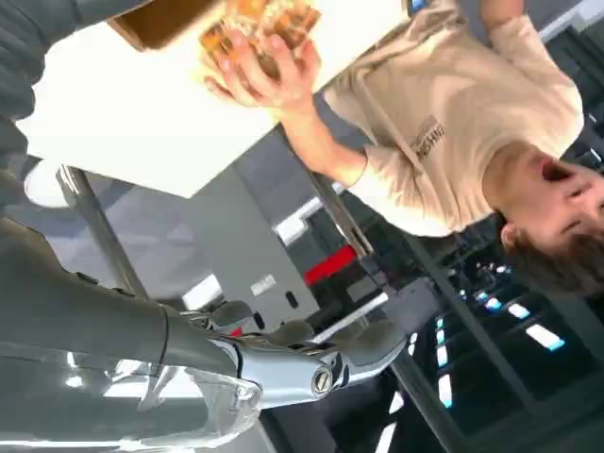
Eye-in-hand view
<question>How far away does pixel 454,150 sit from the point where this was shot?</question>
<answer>81.5cm</answer>
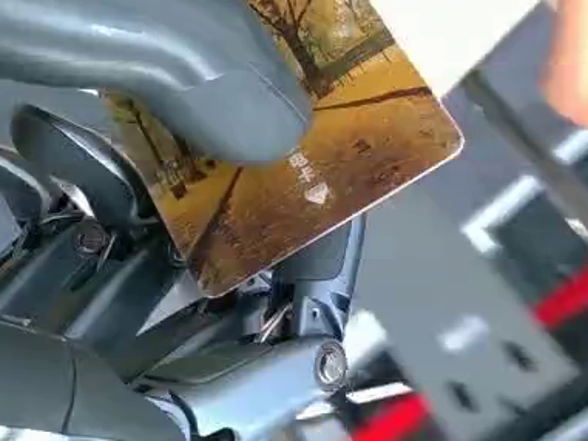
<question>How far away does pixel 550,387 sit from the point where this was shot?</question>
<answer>94.3cm</answer>
